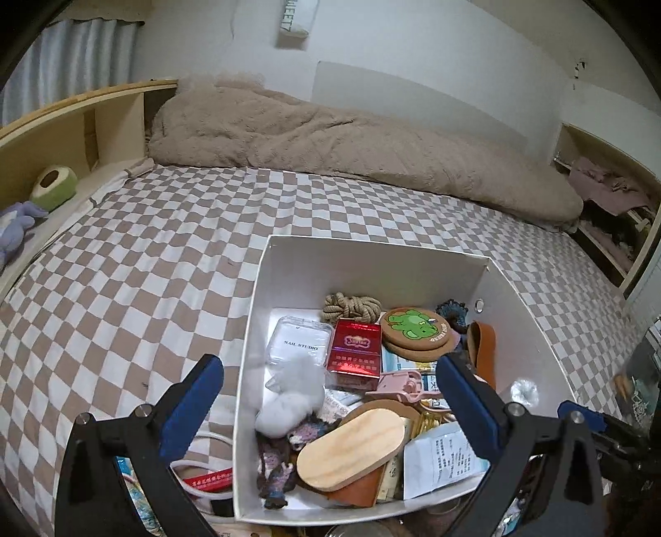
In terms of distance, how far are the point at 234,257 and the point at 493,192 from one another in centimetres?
89.0

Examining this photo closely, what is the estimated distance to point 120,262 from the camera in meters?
0.324

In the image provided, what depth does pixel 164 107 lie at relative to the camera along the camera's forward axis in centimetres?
57.7

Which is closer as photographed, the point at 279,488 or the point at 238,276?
the point at 279,488

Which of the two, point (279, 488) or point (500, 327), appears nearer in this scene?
point (279, 488)

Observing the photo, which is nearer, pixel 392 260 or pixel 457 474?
pixel 457 474

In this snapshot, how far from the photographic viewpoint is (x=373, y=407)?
210 millimetres

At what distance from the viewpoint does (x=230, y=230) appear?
0.448 metres

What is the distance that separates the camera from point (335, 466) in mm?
152

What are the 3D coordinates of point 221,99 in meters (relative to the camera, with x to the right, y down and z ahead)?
(-0.341, -0.588, 0.603)

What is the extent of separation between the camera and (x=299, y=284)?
31.2 centimetres

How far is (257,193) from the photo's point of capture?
0.584 m

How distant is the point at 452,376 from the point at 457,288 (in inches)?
11.17

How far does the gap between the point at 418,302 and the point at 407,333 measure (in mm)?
73

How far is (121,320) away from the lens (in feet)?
0.839

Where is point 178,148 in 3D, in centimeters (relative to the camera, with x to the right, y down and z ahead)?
(-46.6, -41.8, 61.2)

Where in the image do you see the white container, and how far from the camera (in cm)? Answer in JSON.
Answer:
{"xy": [371, 264], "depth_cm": 30.2}

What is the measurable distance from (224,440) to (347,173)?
76.3cm
